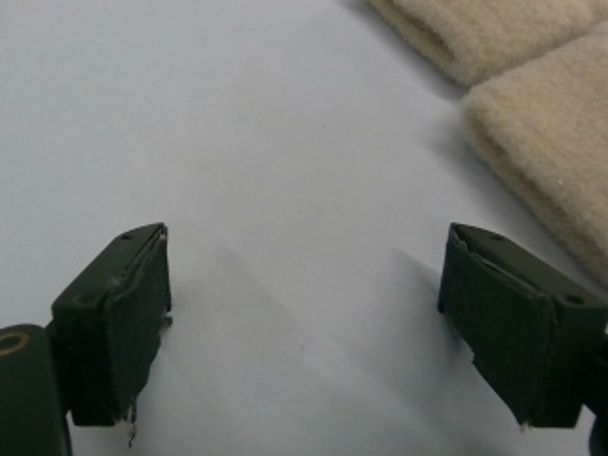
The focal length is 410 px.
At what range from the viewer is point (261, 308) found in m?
0.10

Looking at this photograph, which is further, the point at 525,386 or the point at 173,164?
the point at 173,164

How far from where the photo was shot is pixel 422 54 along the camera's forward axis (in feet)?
0.50

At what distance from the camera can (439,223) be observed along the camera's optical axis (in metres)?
0.12

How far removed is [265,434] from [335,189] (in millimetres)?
69

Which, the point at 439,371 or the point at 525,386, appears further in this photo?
the point at 439,371

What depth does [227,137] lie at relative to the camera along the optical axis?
13.2 cm

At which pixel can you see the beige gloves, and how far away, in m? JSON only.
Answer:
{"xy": [570, 122], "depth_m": 0.115}

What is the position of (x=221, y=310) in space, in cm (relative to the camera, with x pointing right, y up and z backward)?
(-2.1, -2.1, -10.4)

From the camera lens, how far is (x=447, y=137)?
138 millimetres

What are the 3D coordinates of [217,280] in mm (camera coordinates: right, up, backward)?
(-23, -14, -108)

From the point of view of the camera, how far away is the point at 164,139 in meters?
0.13

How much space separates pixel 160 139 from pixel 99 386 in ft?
0.29

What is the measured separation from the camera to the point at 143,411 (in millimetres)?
91

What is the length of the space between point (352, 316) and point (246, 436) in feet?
0.12

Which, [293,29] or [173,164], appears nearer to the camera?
[173,164]

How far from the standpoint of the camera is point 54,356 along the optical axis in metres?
0.06

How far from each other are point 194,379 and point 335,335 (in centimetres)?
3.5
